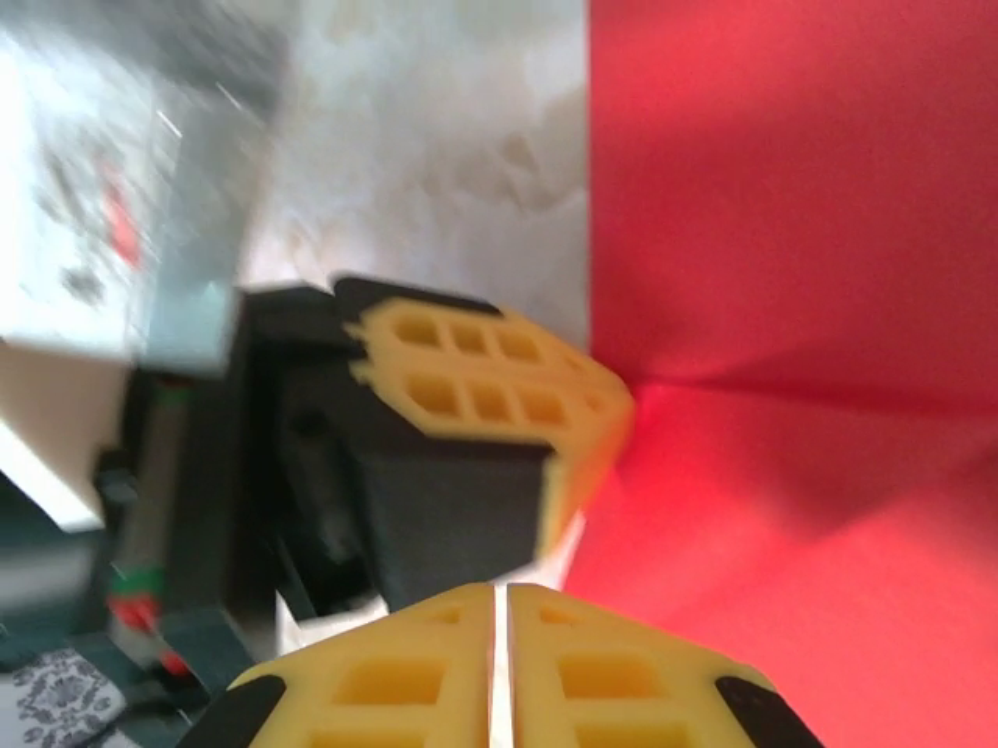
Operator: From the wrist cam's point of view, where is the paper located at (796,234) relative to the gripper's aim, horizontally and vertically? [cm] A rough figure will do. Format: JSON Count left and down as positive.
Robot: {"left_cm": -6, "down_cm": -5}
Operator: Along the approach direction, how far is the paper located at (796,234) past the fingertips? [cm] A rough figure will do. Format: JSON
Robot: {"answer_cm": 5}
